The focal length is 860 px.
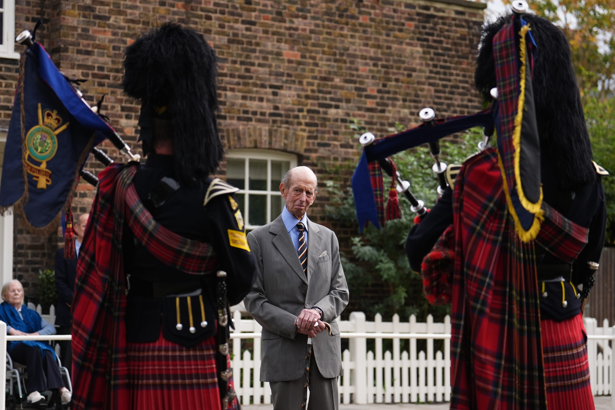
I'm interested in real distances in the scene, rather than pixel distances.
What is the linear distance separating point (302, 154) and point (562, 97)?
824cm

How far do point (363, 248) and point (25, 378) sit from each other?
449 centimetres

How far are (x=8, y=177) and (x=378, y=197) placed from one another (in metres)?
1.79

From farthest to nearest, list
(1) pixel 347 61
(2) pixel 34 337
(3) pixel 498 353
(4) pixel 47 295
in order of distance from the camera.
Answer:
(1) pixel 347 61 → (4) pixel 47 295 → (2) pixel 34 337 → (3) pixel 498 353

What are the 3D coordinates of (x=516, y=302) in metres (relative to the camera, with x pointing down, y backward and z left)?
(0.39, -3.47, -0.84)

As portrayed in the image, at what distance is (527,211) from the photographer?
3.25m

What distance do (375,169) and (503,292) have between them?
1.13m

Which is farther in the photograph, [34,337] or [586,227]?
[34,337]

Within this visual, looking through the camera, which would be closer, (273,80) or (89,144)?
(89,144)

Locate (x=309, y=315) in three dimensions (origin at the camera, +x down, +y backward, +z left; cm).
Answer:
(63, -495, -1)

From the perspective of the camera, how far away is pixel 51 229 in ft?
12.6

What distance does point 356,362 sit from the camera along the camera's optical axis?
10.1 m

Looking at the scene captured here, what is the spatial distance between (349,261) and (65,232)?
7948 mm

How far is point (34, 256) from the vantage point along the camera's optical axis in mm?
10363

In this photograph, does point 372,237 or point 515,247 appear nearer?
point 515,247

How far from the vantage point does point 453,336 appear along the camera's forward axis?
3582 mm

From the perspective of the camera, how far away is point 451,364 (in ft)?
11.8

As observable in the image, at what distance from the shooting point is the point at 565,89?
11.9 feet

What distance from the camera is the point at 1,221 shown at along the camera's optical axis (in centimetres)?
1025

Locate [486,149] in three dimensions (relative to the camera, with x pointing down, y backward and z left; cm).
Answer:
(-23, -362, -75)

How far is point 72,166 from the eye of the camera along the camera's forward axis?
12.8 ft

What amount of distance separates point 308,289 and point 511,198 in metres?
2.11

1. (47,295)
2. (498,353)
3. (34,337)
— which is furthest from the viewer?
(47,295)
